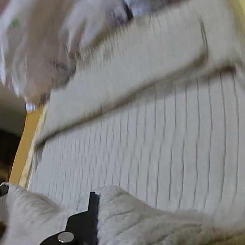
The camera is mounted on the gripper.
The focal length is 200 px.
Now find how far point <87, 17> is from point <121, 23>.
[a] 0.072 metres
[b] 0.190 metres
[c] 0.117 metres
[a] 0.072 metres
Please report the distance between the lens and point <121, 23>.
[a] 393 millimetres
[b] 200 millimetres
[a] 393 millimetres
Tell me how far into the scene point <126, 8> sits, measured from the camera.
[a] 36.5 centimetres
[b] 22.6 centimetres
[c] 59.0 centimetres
[a] 36.5 centimetres
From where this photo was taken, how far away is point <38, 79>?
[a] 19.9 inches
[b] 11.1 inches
[a] 19.9 inches
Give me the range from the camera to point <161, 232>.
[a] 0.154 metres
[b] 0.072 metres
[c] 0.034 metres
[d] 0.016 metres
[b] 0.072 metres
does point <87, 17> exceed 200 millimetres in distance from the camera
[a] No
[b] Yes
[b] Yes
